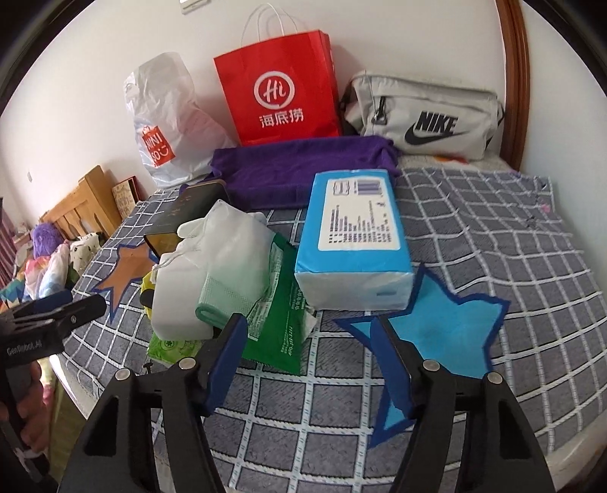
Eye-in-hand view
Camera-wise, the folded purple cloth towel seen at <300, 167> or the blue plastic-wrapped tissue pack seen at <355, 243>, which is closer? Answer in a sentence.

Of the folded purple cloth towel seen at <300, 167> and the blue plastic-wrapped tissue pack seen at <355, 243>, nearest the camera position is the blue plastic-wrapped tissue pack.

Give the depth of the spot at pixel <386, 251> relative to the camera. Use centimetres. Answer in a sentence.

The spot at pixel <386, 251> lies at roughly 16.8 centimetres from the camera.

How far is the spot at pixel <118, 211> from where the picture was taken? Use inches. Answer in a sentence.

The spot at pixel <118, 211> has a depth from the camera of 29.8 inches.

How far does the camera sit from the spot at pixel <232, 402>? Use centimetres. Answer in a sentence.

From where the picture was taken, the spot at pixel <232, 402> is about 15.8 centimetres away.

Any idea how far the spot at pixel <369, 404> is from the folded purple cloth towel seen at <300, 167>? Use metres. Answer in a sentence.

Going straight from the spot at pixel <369, 404> to the folded purple cloth towel seen at <300, 167> covers 0.395 metres.

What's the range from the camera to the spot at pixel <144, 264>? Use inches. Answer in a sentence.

The spot at pixel <144, 264> is at a depth of 12.0 inches.

